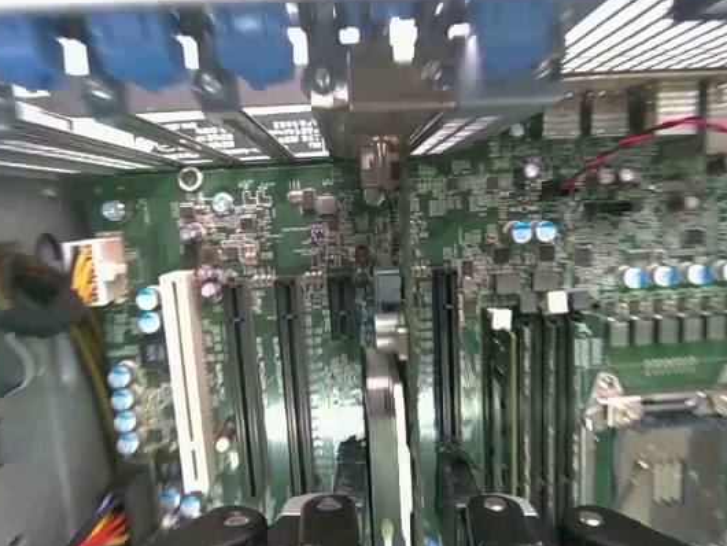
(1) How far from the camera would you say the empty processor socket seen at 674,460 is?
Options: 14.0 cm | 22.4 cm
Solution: 22.4 cm
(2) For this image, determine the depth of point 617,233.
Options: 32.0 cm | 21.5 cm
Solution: 21.5 cm
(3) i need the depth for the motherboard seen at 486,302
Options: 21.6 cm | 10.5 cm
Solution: 21.6 cm
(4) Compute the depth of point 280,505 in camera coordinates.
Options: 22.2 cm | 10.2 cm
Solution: 22.2 cm
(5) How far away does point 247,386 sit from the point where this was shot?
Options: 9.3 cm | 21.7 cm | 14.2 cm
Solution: 21.7 cm
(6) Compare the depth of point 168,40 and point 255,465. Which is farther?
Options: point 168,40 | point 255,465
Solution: point 255,465
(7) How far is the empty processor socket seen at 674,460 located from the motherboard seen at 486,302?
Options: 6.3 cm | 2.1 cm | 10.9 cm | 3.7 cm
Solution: 10.9 cm
